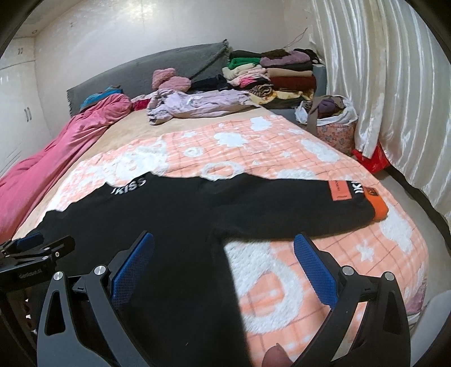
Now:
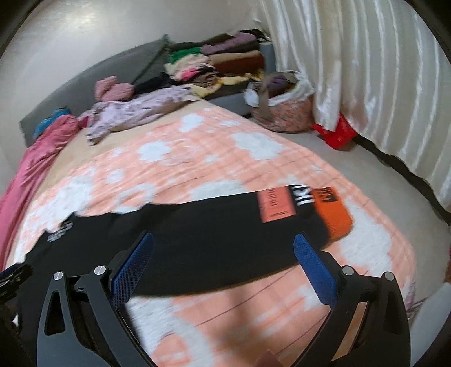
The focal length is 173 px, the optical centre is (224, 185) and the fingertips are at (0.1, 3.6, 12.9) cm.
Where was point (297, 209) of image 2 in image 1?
[354, 195]
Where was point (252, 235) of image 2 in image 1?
[326, 206]
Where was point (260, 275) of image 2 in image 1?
[332, 233]
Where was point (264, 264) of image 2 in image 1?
[335, 225]
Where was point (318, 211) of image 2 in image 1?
[367, 199]
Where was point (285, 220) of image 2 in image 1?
[345, 201]
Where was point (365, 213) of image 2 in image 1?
[395, 209]
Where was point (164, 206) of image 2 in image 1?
[258, 178]
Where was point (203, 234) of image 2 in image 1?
[293, 201]
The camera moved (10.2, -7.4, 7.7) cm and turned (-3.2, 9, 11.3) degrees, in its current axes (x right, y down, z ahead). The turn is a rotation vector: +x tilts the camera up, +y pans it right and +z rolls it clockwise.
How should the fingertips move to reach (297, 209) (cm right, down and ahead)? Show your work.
Same point in image 1: (354, 195)
Lens distortion: too large to triangulate
Estimated depth ≈ 21.9 cm
Right of the camera ≈ 10.0 cm
Down from the camera ≈ 3.2 cm
From the fingertips = (right, down, depth) − fingertips = (10.0, 3.2, 21.9) − (0.1, 3.6, 12.9) = (9.9, -0.4, 9.0) cm
Is that point where the fingertips would close? no
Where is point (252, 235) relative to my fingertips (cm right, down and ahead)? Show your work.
Same point in image 1: (326, 206)
Lens distortion: noticeable, but triangulation still works here
Corrected for the turn = (326, 206) rotated by (3.2, -9, -11.3) degrees = (293, 179)
Shift in y = 179 − 235 = -56 px
Pixels from centre = 179 − 185 = -6 px
Depth = (focal length × move down − pixels from centre × move ahead) ÷ shift = (173 × (-7.4) − (-6) × 7.7) ÷ (-56) = (-1280.2 − (-46.2)) ÷ (-56) = -1234 ÷ (-56) = 22.0 cm
Right of the camera ≈ 3.7 cm
Down from the camera ≈ 6.6 cm
From the fingertips = (right, down, depth) − fingertips = (3.7, 6.6, 22.0) − (0.1, 3.6, 12.9) = (3.6, 3.0, 9.1) cm
Is that point where the fingertips would close? no
